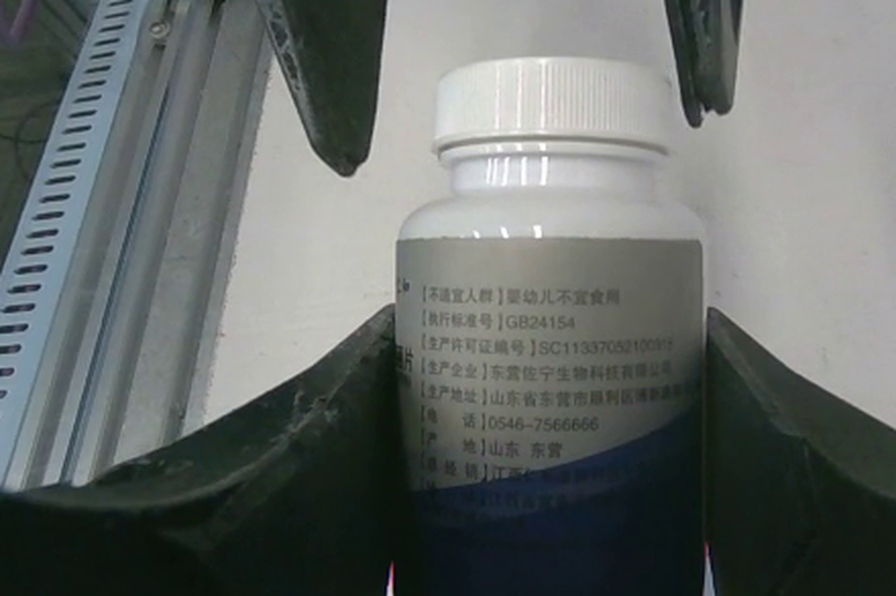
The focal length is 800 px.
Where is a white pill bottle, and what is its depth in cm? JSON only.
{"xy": [550, 338], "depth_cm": 10.5}
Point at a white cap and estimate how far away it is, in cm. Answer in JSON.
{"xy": [601, 100], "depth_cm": 11.3}
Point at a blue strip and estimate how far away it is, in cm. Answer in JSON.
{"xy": [579, 554], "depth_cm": 10.5}
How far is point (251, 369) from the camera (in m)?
0.354
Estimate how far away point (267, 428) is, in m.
0.089
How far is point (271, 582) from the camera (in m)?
0.074
